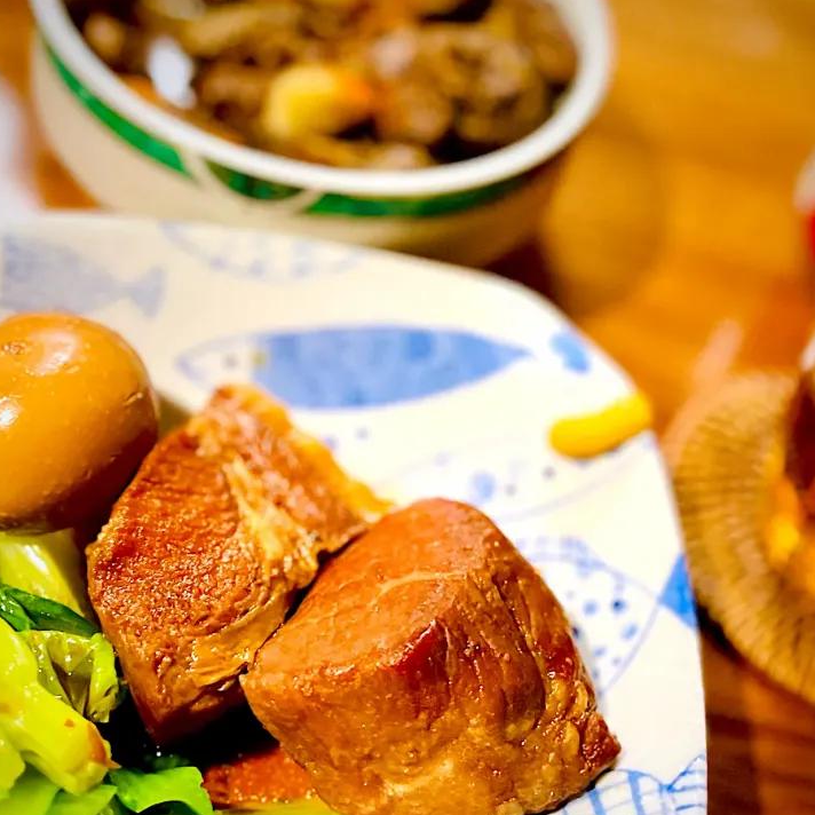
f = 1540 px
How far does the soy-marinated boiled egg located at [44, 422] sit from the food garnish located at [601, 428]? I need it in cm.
12 centimetres
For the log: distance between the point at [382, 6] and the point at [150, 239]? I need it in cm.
12 centimetres
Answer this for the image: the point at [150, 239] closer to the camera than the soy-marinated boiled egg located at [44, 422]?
no
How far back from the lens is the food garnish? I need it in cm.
35 centimetres
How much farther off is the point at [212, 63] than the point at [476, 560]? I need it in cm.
10 centimetres
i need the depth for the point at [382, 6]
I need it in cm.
43 centimetres
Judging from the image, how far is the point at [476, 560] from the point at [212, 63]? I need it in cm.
17 centimetres
